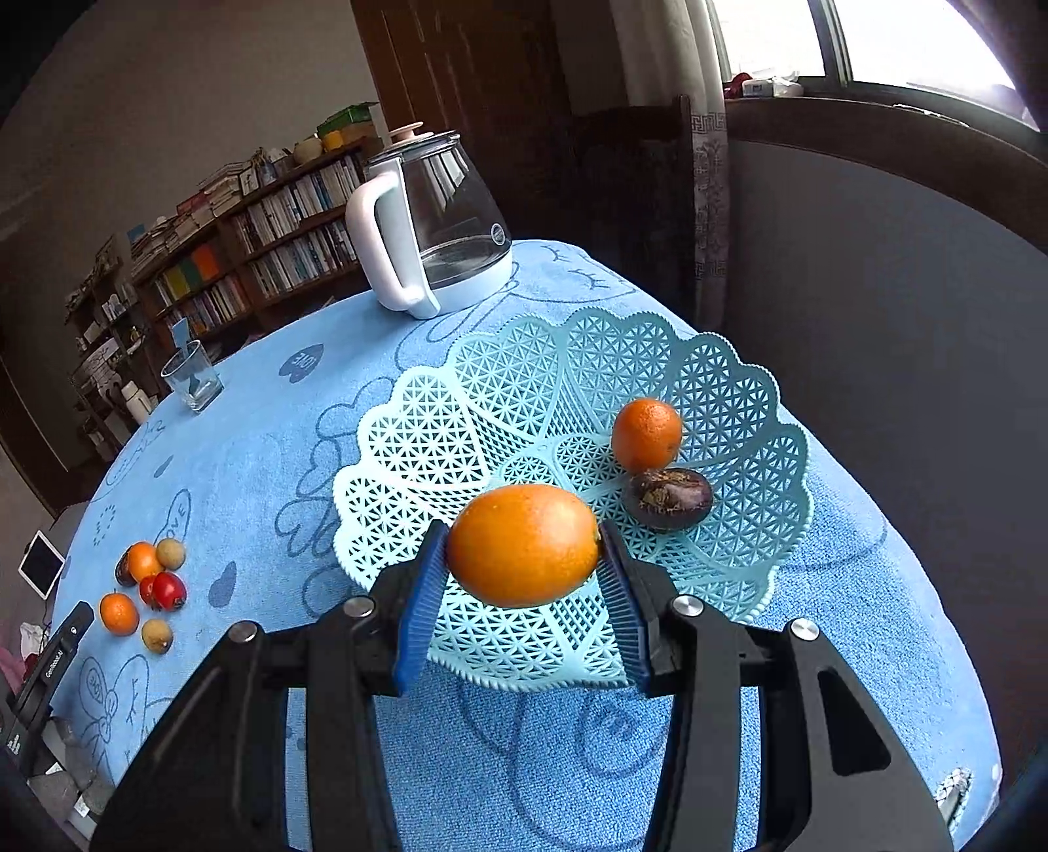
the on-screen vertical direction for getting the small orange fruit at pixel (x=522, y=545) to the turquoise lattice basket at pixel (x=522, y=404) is up
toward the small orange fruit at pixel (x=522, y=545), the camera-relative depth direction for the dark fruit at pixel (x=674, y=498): closer
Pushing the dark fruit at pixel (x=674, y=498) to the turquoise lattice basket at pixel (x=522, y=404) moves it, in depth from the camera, farther
